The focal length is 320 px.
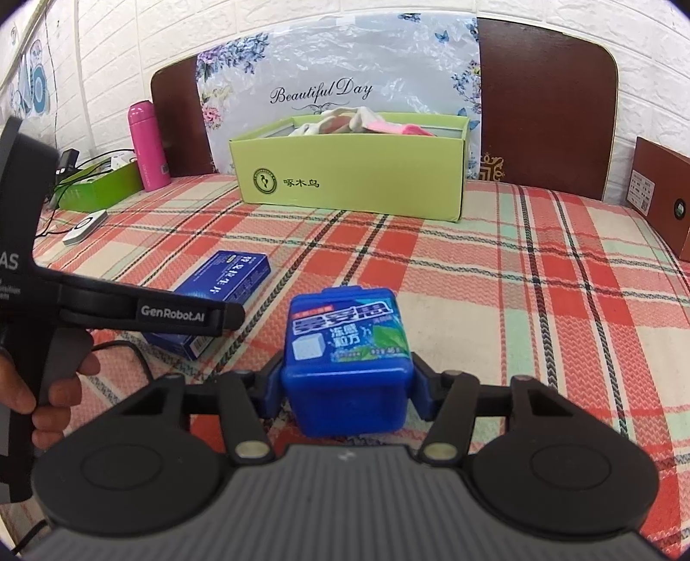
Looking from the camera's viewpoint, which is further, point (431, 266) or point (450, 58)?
point (450, 58)

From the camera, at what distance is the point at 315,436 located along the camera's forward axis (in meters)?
0.124

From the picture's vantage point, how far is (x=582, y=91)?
0.966 ft

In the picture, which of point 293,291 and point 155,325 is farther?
point 293,291

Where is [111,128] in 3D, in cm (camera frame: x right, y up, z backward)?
(-65.1, 41.7, -64.3)

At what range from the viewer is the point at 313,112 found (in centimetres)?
45.8

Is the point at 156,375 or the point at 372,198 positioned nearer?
the point at 156,375

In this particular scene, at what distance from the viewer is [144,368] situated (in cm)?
18.8

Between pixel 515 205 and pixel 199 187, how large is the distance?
489mm

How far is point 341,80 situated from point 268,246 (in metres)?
0.290

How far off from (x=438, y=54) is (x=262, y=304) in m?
0.392

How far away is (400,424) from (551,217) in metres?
0.312

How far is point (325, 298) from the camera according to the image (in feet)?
0.475

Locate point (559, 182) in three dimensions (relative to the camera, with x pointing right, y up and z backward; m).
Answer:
(0.316, 0.142, -0.381)

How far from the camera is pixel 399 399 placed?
0.114m

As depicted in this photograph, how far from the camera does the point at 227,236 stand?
0.339 meters

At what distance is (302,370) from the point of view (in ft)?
0.363
